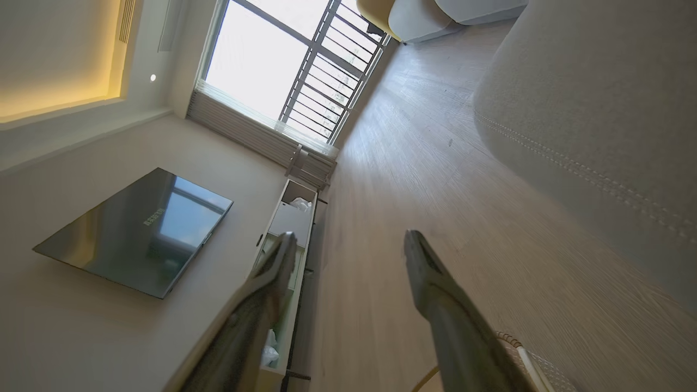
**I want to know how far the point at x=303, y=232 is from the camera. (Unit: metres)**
2.246m

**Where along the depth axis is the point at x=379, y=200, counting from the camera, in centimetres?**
158.9cm

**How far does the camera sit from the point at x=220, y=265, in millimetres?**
2004mm

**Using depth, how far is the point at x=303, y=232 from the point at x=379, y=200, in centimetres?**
90.4cm

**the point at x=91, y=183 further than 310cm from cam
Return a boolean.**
False

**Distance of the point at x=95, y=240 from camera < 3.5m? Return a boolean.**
True

